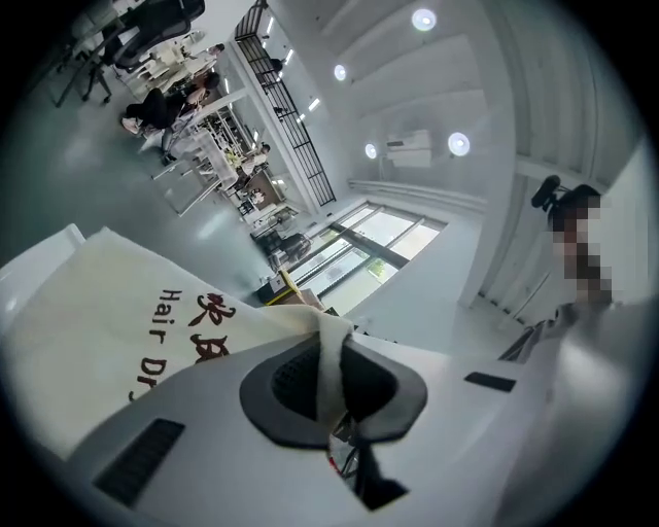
Query: the depth at the surface at (194,245) in m?
Result: around 1.31 m
Query: how far away is the surface at (340,311) from the camera in this shot
In m, please.
Result: around 3.03 m
Query: What distance is the surface at (390,242) from the camera at in m?
Result: around 3.76 m
Query: Of the surface at (391,179) and the surface at (350,291), which lies nearer to the camera?
Result: the surface at (350,291)
Query: How much farther off is the surface at (348,175) than the surface at (416,171) in m?
Result: around 2.20 m
